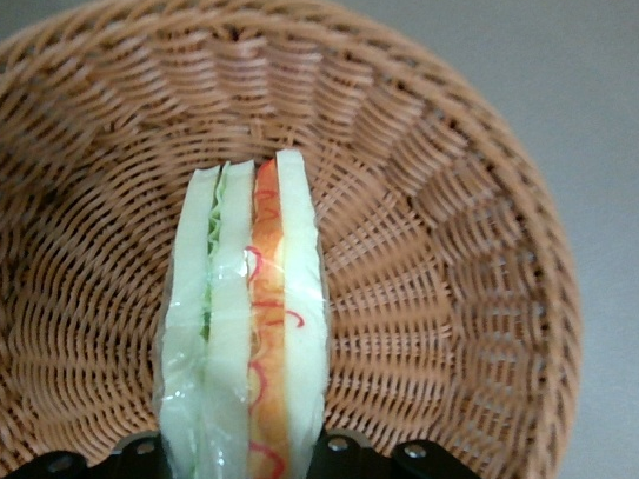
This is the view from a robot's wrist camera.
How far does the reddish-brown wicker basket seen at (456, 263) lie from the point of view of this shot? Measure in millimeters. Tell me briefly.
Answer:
Looking through the camera, the reddish-brown wicker basket seen at (456, 263) is about 215 mm away.
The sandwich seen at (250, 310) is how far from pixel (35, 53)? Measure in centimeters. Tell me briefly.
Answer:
The estimated distance from the sandwich seen at (250, 310) to pixel (35, 53) is 12.3 cm.
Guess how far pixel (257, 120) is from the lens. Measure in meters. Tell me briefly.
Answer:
The distance from the camera to pixel (257, 120) is 0.206 m.
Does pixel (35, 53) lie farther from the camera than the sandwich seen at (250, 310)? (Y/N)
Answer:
Y.
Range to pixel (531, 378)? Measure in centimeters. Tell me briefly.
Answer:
Relative to the camera, pixel (531, 378) sits at a depth of 19.3 cm.
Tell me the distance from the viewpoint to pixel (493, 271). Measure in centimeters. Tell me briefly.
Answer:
The distance from the camera to pixel (493, 271) is 19.9 cm.
